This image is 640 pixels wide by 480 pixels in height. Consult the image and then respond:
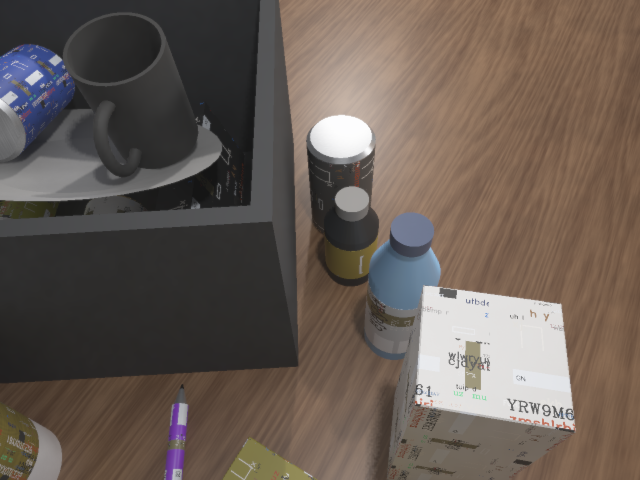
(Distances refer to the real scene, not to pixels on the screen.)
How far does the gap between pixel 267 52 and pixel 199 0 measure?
0.140 metres

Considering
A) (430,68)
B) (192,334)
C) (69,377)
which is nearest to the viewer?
(192,334)

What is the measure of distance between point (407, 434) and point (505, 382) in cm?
7.1

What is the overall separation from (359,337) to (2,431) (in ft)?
0.966

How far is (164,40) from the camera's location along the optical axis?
1.211 feet

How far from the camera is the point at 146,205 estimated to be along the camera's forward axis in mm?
582

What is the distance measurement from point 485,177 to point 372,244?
212 millimetres

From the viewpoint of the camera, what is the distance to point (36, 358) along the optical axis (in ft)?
1.383

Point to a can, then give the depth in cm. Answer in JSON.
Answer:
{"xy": [338, 161], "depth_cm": 45.1}

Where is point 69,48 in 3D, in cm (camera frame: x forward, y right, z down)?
(36.9, -18.7, -14.3)

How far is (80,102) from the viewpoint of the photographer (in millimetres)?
557

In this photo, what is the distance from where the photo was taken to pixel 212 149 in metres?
0.460

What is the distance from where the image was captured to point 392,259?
1.177 ft

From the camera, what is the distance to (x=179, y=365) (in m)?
0.448

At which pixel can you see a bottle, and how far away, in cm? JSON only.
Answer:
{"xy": [350, 237], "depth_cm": 44.8}

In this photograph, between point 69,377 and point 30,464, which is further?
point 69,377

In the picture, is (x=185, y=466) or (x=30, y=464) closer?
(x=30, y=464)

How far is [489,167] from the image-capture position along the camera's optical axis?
0.603 metres

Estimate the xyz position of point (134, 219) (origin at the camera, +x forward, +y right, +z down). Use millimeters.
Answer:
(289, -108, -12)
